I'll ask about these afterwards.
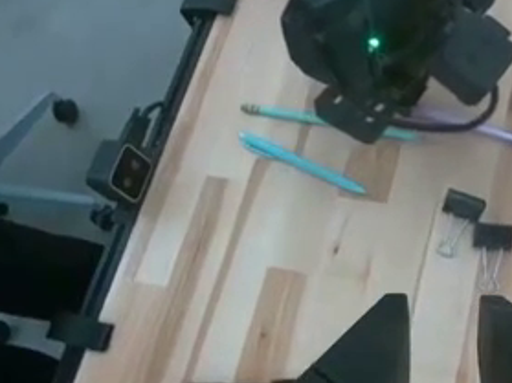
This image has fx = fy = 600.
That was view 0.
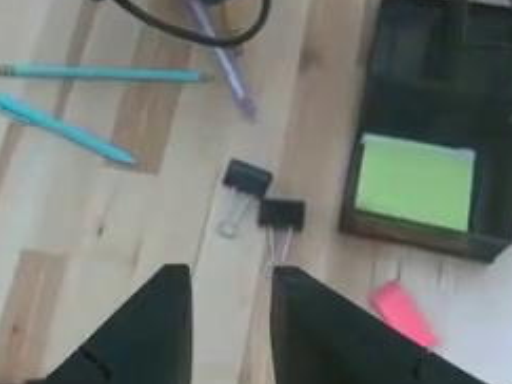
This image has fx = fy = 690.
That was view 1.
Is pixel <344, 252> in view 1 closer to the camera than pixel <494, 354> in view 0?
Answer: no
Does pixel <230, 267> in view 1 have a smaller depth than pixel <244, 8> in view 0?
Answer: yes
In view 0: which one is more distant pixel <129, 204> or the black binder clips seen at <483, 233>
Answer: pixel <129, 204>
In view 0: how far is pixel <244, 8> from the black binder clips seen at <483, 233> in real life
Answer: 14.1 in
